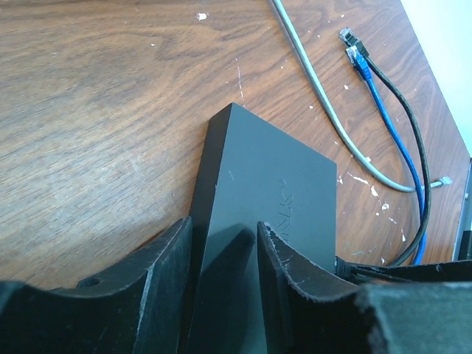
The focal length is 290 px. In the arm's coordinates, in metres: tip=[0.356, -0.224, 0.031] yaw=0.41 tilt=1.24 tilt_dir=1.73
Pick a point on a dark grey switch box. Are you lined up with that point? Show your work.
Dark grey switch box: at (259, 175)
Where the gripper would land, going straight down: (224, 226)
Gap right in the picture ~ 0.018 m
Gap up in the picture ~ 0.029 m
Picture right, in the arm's axes = (cos(yaw), sin(yaw)) = (cos(0.41), sin(0.41)) = (0.917, 0.399)
Picture up, in the arm's axes = (-sin(yaw), cos(yaw)) = (-0.399, 0.917)
Move = gap right * picture right + gap up * picture up = 0.018 * (0.917, 0.399) + 0.029 * (-0.399, 0.917) = (0.005, 0.034) m
New position = tip + move = (0.356, -0.224) + (0.005, 0.034) = (0.361, -0.190) m
Length of the move = sqrt(0.005**2 + 0.034**2) = 0.034 m
Lined up (within 0.02 m)? 0.034 >= 0.02, so no
